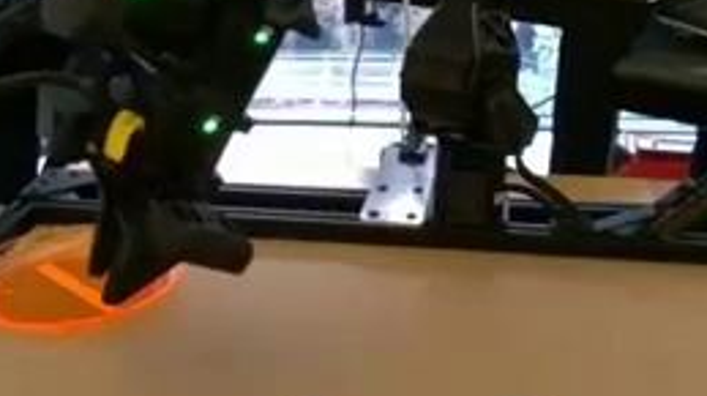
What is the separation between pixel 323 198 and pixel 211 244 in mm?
270

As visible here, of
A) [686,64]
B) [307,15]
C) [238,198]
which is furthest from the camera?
[686,64]

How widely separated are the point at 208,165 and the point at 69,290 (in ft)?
0.606

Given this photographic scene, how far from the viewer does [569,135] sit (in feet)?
3.304

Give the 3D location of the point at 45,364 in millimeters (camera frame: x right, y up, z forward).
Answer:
(-193, -104, 538)

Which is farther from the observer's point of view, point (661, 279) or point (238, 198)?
point (238, 198)

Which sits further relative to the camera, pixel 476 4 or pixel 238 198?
pixel 238 198

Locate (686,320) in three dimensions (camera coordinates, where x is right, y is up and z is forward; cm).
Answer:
(22.1, -8.2, 58.7)

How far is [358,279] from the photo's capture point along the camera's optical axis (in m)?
0.639

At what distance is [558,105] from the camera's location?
39.54 inches

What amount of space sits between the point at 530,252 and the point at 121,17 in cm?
36.2

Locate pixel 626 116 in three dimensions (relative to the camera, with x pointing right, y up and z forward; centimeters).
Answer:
(29.8, 8.8, 99.1)

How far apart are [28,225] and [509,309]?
39.5 cm

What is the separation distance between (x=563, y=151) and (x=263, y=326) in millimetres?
542

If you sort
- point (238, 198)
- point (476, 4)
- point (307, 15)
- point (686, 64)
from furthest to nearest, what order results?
point (686, 64) > point (238, 198) > point (476, 4) > point (307, 15)

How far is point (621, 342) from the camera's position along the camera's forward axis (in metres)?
0.562

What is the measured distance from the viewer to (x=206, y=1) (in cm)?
47.6

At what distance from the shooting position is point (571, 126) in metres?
1.004

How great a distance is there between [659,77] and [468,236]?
362 millimetres

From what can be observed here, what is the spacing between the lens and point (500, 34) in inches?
25.12

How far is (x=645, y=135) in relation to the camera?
98.9 cm

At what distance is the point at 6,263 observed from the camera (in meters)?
0.655

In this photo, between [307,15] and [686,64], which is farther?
[686,64]
